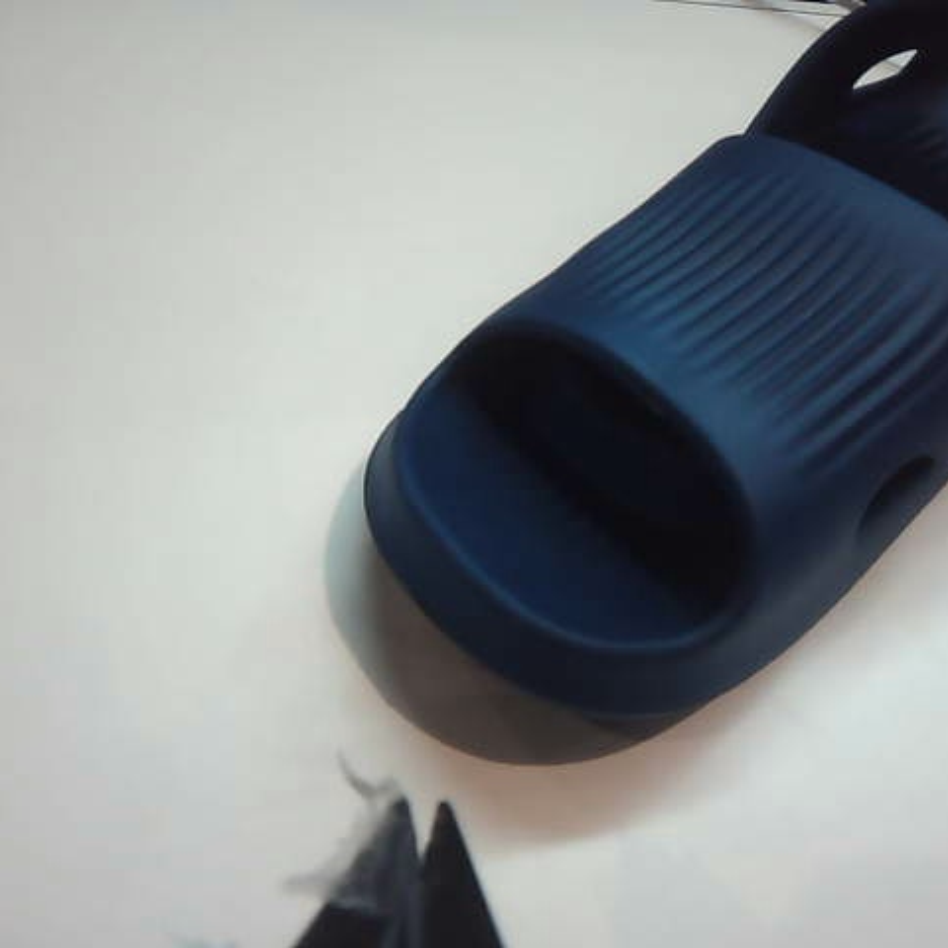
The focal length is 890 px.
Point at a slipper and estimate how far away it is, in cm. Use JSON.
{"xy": [666, 455], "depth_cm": 19.9}
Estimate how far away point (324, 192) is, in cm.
31.9
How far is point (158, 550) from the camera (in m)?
0.209
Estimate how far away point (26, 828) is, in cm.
16.3
